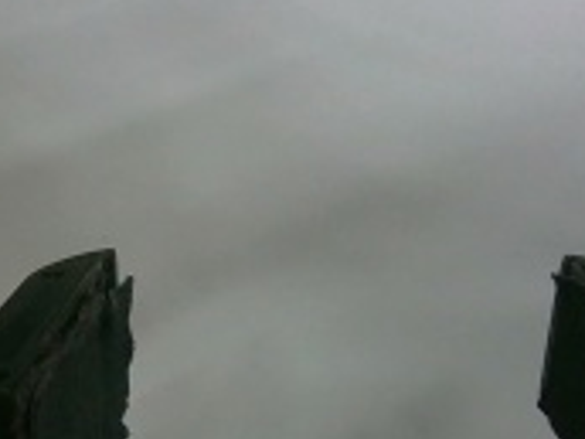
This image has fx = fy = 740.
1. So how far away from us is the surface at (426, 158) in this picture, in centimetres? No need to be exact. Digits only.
26
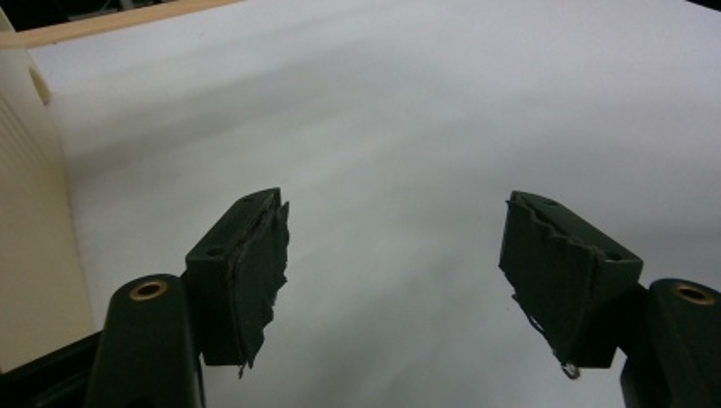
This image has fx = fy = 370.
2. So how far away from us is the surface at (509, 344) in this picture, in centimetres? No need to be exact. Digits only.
16
